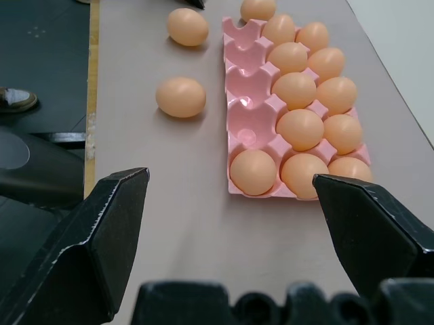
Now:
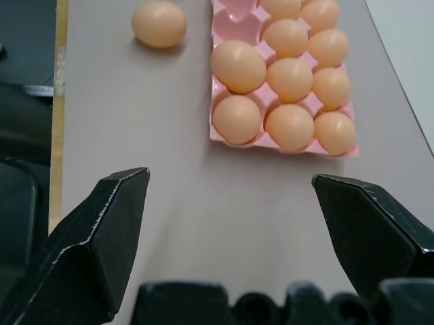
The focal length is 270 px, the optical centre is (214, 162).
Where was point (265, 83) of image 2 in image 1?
[278, 134]
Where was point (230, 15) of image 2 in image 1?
[242, 71]
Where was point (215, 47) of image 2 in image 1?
[229, 103]
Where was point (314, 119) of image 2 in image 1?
[329, 166]
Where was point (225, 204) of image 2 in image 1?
[247, 254]
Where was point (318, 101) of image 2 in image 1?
[331, 147]
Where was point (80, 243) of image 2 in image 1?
on the gripper
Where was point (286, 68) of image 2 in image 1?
[297, 118]
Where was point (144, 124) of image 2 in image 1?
[167, 179]
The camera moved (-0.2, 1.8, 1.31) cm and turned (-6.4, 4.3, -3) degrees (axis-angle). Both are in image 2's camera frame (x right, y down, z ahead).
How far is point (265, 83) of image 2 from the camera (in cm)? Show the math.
In image 1: (278, 134)
Lens distortion: small
Corrected for the turn = (278, 134) rotated by (6.4, -4.3, 3) degrees = (260, 107)
Disparity in y = 107 − 83 = 24 px
Pixels from centre = 107 − 162 = -55 px
Depth = (focal length × move down − pixels from centre × move ahead) / disparity = (270 × 1.8 − (-55) × 1.31) / 24 = (486 − (-72.05)) / 24 = 558.05 / 24 = 23.3 cm
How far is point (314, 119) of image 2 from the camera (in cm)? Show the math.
In image 1: (329, 166)
Lens distortion: small
Corrected for the turn = (329, 166) rotated by (6.4, -4.3, 3) degrees = (307, 141)
Disparity in y = 141 − 119 = 22 px
Pixels from centre = 141 − 162 = -21 px
Depth = (focal length × move down − pixels from centre × move ahead) / disparity = (270 × 1.8 − (-21) × 1.31) / 22 = (486 − (-27.51)) / 22 = 513.51 / 22 = 23.3 cm
